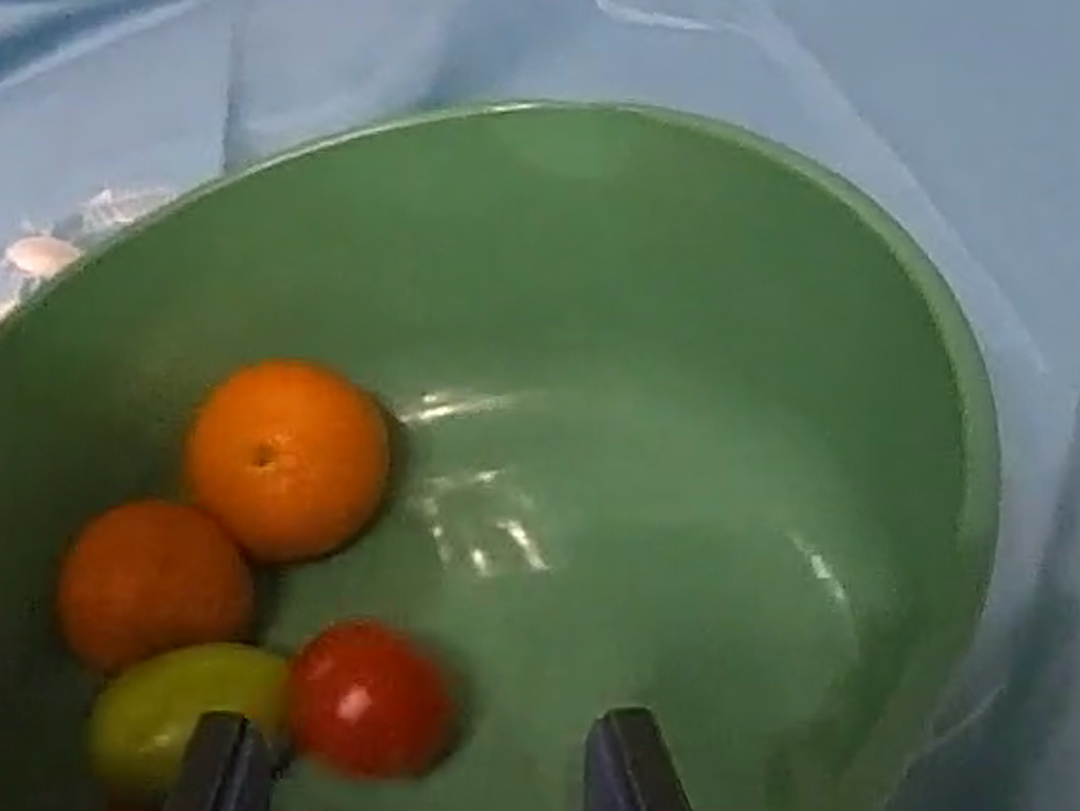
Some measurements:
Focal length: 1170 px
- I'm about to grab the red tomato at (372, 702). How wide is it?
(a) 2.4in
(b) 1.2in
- (b)
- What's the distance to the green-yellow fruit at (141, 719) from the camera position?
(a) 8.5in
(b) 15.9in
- (a)
